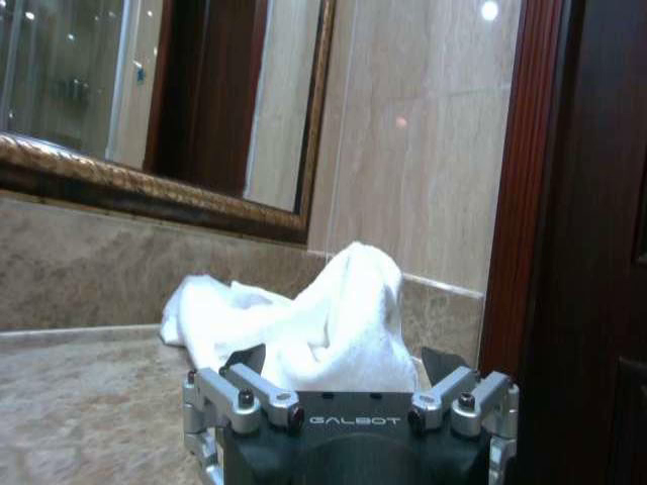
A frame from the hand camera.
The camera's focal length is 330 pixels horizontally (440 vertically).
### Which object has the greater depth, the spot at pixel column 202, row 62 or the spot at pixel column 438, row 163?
the spot at pixel column 202, row 62

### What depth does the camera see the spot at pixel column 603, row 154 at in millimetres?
569 mm

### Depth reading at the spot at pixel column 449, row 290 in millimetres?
600 mm

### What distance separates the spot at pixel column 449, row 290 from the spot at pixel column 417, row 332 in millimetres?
86 mm

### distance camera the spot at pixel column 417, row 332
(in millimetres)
627 mm

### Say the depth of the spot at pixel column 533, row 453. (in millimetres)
590 mm

